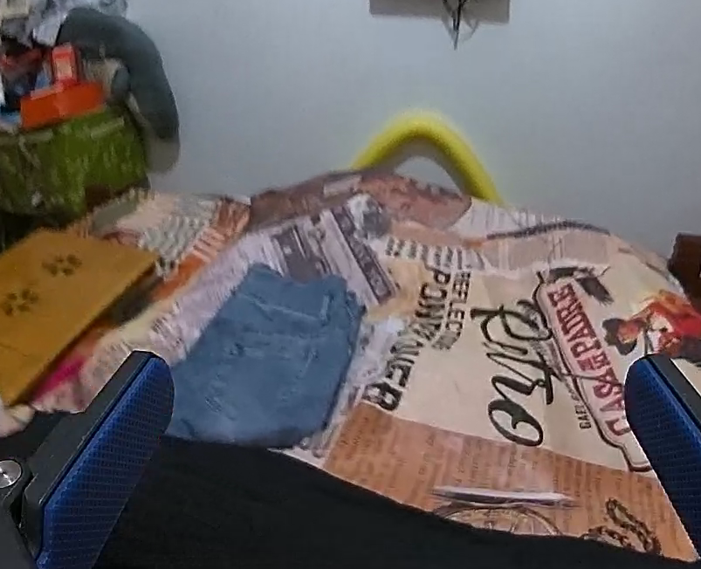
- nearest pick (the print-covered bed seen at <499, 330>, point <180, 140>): the print-covered bed seen at <499, 330>
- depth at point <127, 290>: 87.9cm
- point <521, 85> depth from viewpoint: 146.8cm
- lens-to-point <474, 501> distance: 43.5cm
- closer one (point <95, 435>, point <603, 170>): point <95, 435>
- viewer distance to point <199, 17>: 160.1cm
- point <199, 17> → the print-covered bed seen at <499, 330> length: 150.3cm
